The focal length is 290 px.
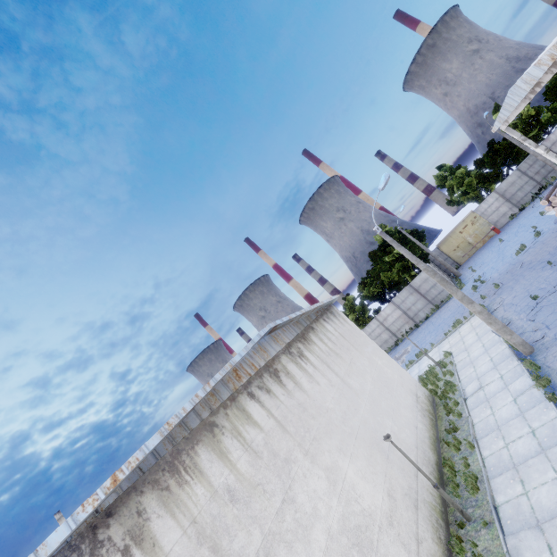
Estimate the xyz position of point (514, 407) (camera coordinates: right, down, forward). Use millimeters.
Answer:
(9228, 5046, 11210)

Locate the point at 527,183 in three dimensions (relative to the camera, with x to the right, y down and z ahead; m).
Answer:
(28.52, -10.85, 32.56)

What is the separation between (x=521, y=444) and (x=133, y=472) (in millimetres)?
11938

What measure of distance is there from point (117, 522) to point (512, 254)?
1200 inches

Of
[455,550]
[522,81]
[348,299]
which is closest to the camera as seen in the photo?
[455,550]

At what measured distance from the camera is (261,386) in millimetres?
9384

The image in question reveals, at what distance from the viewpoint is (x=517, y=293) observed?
18306 millimetres

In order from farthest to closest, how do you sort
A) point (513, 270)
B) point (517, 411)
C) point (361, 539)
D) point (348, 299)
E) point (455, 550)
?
point (348, 299) → point (513, 270) → point (517, 411) → point (455, 550) → point (361, 539)

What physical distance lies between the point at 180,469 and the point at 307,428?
170 inches

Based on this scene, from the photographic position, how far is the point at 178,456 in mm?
6371

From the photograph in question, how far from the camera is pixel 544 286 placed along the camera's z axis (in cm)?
1615

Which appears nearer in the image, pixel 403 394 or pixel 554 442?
pixel 554 442

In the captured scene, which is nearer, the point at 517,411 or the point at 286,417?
the point at 286,417

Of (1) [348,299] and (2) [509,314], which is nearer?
(2) [509,314]

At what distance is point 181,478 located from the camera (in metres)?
6.08

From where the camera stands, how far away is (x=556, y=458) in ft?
27.6

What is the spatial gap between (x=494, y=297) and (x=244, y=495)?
2188cm

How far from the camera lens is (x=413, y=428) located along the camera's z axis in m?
12.9

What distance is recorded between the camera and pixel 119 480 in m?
4.96

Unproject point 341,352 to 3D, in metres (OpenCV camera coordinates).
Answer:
(3.15, 3.70, 14.35)

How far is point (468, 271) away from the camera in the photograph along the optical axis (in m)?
31.8

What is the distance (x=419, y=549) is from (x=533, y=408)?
646 cm

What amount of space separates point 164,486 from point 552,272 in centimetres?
2171
